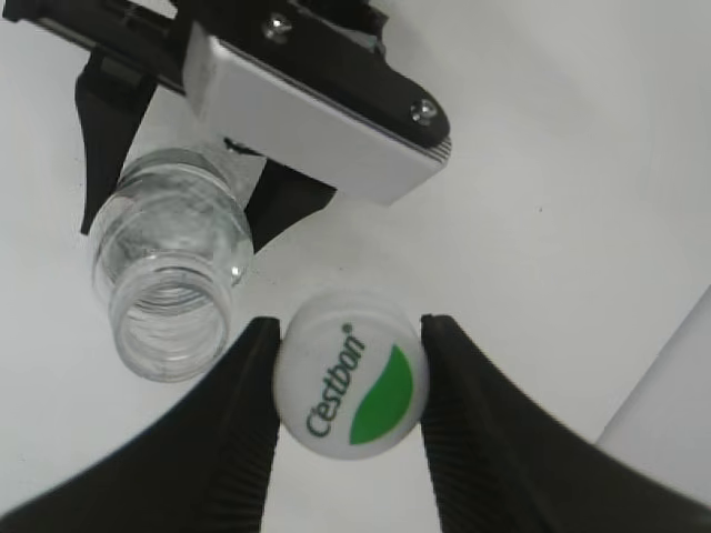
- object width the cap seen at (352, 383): 0.03 m
